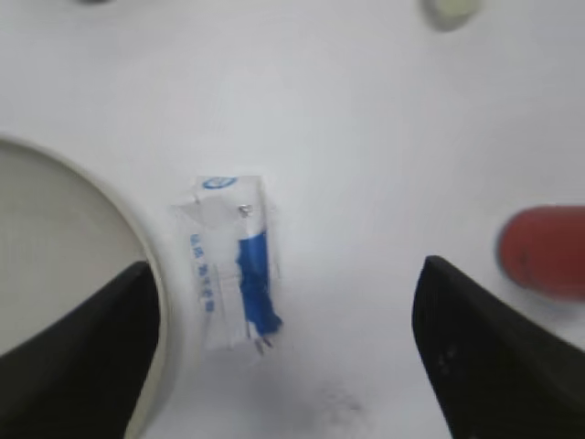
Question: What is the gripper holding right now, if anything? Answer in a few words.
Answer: Nothing, it's empty

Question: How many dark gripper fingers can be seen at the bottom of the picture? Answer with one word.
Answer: Two

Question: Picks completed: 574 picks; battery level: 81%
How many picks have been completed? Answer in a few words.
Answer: 574 picks

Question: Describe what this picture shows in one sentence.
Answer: A blurry view looks down at a pale surface with a small white and blue packet, part of a round light-colored object on the left, and a red object on the right, with dark gripper fingers at the bottom.

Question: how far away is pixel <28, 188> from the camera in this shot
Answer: 11.1 inches

